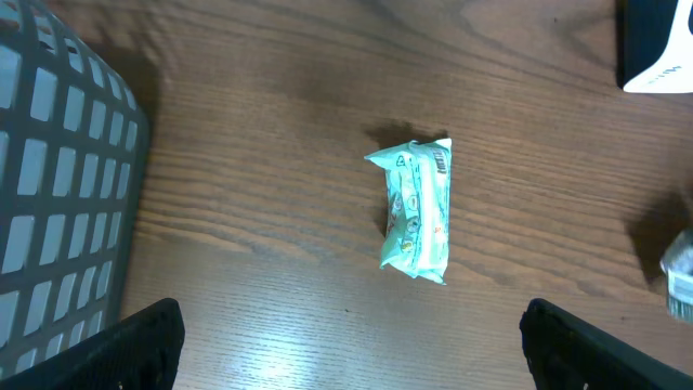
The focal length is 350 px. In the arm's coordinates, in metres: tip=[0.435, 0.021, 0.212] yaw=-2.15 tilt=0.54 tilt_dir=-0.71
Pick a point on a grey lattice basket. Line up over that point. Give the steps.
Grey lattice basket: pixel (73, 124)
Where the gripper would land: (328, 253)
Error right in the image ≈ -0.142 m
Error up in the image ≈ 0.078 m
Image right, in the arm's axes = (cos(yaw), sin(yaw)) = (cos(-2.15), sin(-2.15)) = (-0.547, -0.837)
Image up, in the arm's axes = (-sin(yaw), cos(yaw)) = (0.837, -0.547)
Move = error right × image right + error up × image up = -0.142 × (-0.547, -0.837) + 0.078 × (0.837, -0.547) = (0.143, 0.076) m
New position = tip + move = (0.435, 0.021) + (0.143, 0.076) = (0.578, 0.097) m
Distance to move = √(0.143² + 0.076²) = 0.162 m
Already lined up (within 0.02 m)? 0.162 ≥ 0.02, so no
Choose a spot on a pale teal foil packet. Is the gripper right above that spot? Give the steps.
Pale teal foil packet: pixel (415, 163)
Where the gripper would land: (328, 253)
Error right in the image ≈ 0.067 m
Error up in the image ≈ 0.076 m
Image right, in the arm's axes = (cos(yaw), sin(yaw)) = (cos(-2.15), sin(-2.15)) = (-0.547, -0.837)
Image up, in the arm's axes = (-sin(yaw), cos(yaw)) = (0.837, -0.547)
Move = error right × image right + error up × image up = 0.067 × (-0.547, -0.837) + 0.076 × (0.837, -0.547) = (0.027, -0.098) m
New position = tip + move = (0.435, 0.021) + (0.027, -0.098) = (0.462, -0.077) m
Distance to move = √(0.027² + (-0.098)²) = 0.102 m
Lined up (within 0.02 m)? 0.102 ≥ 0.02, so no
